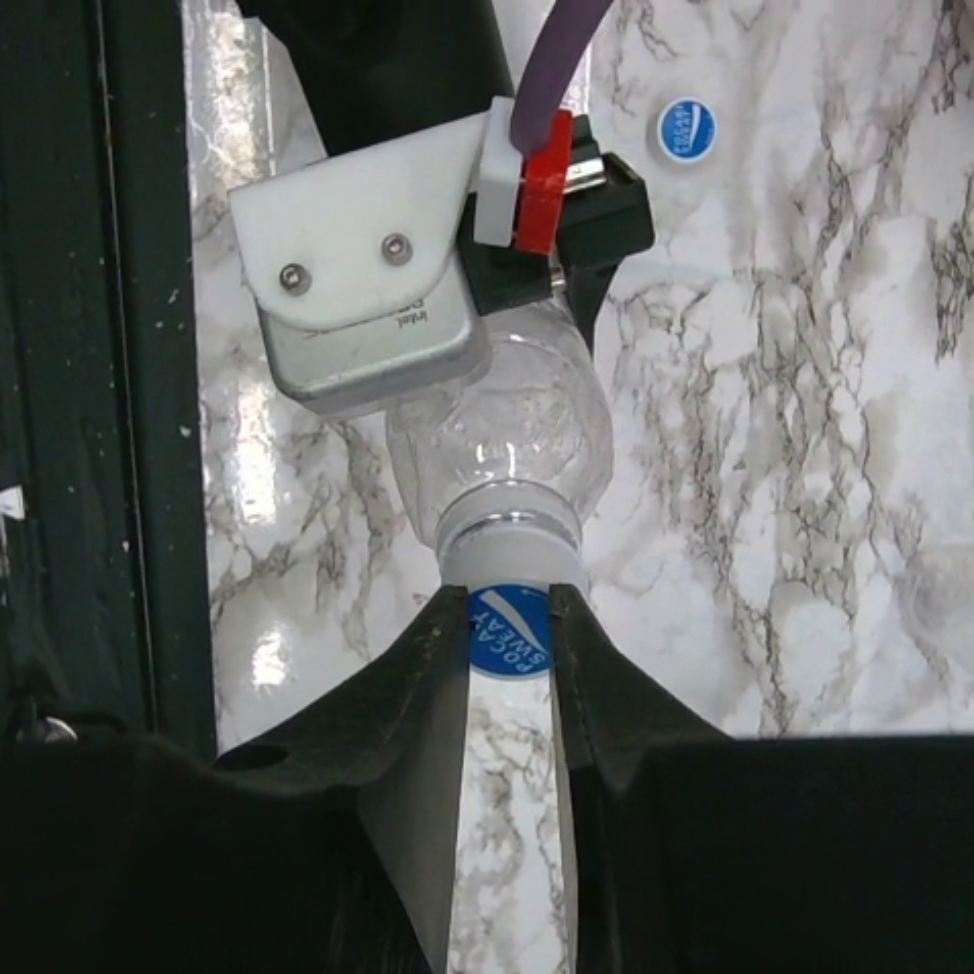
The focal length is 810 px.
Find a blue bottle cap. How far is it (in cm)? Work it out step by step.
Location: (689, 127)
Edges: (686, 99), (686, 162)
Span in the image = 162 − 99 = 63 px
Physical span ≈ 2.7 cm
Depth = focal length × physical span ÷ span in the image = 810 × 2.7 ÷ 63 = 34.7 cm
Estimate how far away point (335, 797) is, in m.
0.05
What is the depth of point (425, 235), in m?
0.15
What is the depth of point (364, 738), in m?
0.08
